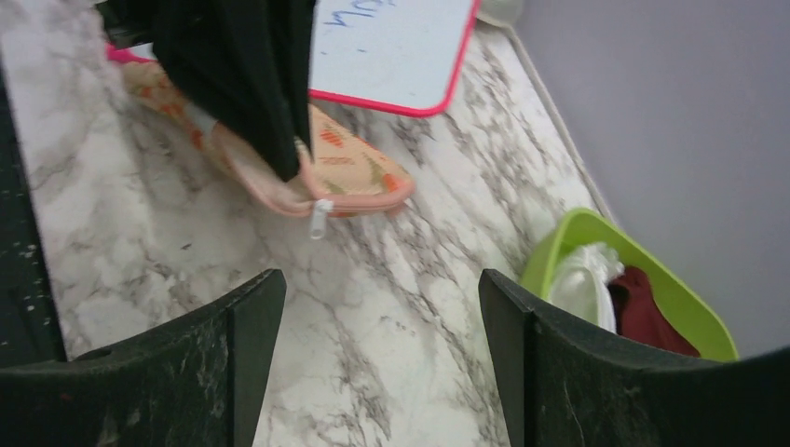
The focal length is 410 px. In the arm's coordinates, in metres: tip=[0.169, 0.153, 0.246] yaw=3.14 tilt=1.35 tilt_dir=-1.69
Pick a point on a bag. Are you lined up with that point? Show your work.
Bag: at (349, 183)
Spot straight below the gripper: (257, 356)
Gap right in the picture ≈ 0.007 m
Gap up in the picture ≈ 0.071 m
Picture right, in the arm's axes = (cos(yaw), sin(yaw)) = (cos(3.14), sin(3.14)) = (-1.000, 0.002)
Picture up, in the arm's axes = (-sin(yaw), cos(yaw)) = (-0.002, -1.000)
Move = gap right · picture right + gap up · picture up = 0.007 · (-1.000, 0.002) + 0.071 · (-0.002, -1.000) = (-0.007, -0.071) m
Target = tip + move = (0.169, 0.153) + (-0.007, -0.071) = (0.162, 0.082) m
Distance to move = √((-0.007)² + (-0.071)²) = 0.071 m
Lined up (within 0.02 m)? 0.071 ≥ 0.02, so no
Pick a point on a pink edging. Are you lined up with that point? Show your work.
Pink edging: at (355, 101)
Spot straight below the gripper: (257, 356)
Gap right in the picture ≈ 0.028 m
Gap up in the picture ≈ 0.181 m
Picture right, in the arm's axes = (cos(yaw), sin(yaw)) = (cos(3.14), sin(3.14)) = (-1.000, 0.002)
Picture up, in the arm's axes = (-sin(yaw), cos(yaw)) = (-0.002, -1.000)
Move = gap right · picture right + gap up · picture up = 0.028 · (-1.000, 0.002) + 0.181 · (-0.002, -1.000) = (-0.028, -0.181) m
Target = tip + move = (0.169, 0.153) + (-0.028, -0.181) = (0.141, -0.028) m
Distance to move = √((-0.028)² + (-0.181)²) = 0.183 m
Lined up (within 0.02 m)? 0.183 ≥ 0.02, so no
